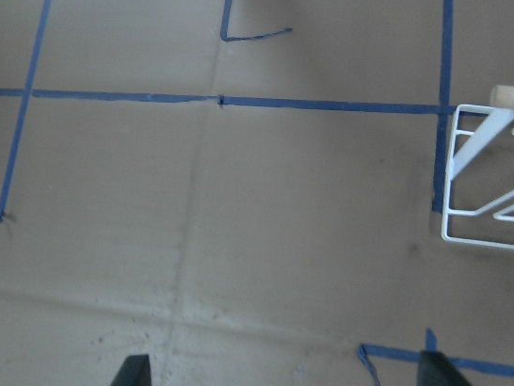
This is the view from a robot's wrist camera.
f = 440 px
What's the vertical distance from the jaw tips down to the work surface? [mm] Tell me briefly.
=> I'd estimate 277 mm.
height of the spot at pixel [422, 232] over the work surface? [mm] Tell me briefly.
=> It's 0 mm up.
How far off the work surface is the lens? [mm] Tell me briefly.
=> The camera is at 444 mm.
